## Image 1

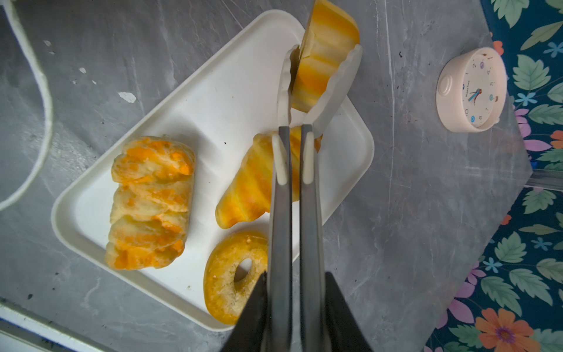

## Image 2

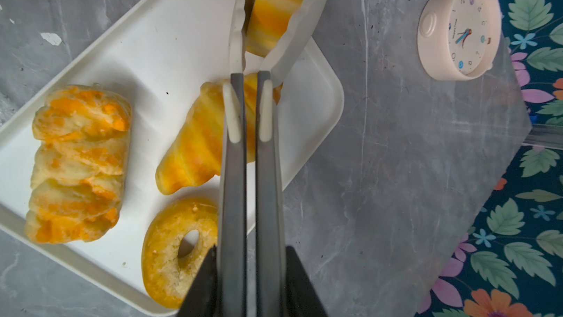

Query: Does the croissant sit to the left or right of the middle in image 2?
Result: Left
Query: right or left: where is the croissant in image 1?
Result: Left
